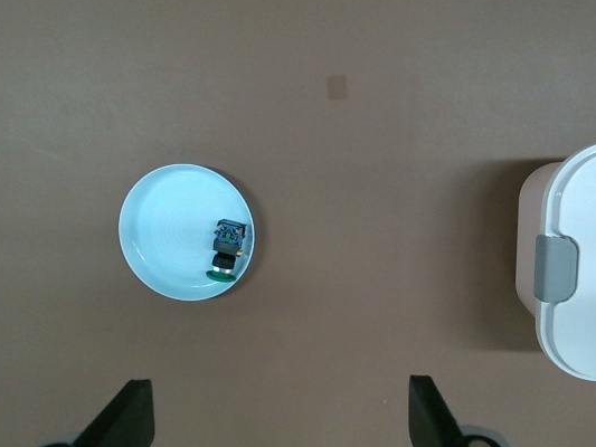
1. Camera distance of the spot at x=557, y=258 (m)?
0.400 m
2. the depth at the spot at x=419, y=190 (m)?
0.554 m
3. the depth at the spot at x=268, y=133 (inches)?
22.2 in
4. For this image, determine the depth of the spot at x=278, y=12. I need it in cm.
54.0 cm
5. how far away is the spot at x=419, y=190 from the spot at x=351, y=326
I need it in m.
0.205 m
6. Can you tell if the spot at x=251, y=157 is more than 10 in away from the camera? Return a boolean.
true
